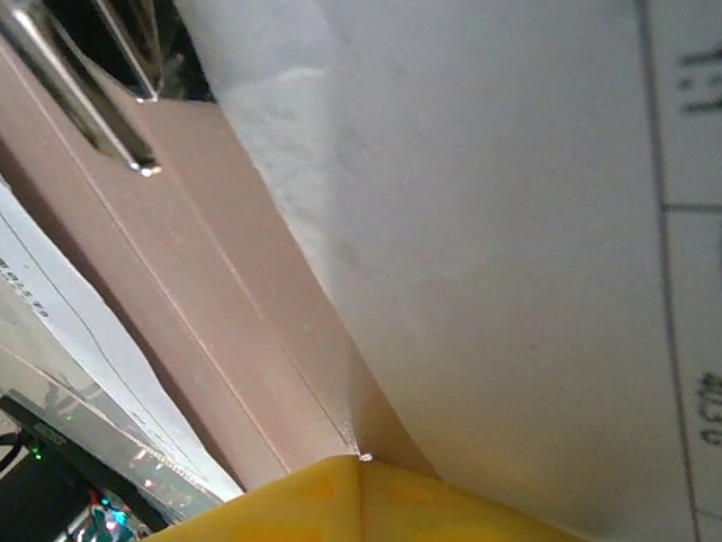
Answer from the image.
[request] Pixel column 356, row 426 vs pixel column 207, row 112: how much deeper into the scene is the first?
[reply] ~29 millimetres.
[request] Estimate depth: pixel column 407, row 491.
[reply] ~78 millimetres.
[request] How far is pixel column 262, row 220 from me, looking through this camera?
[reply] ~72 millimetres.
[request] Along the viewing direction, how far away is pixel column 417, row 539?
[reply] ~70 millimetres.
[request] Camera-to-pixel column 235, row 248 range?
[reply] ~80 millimetres.
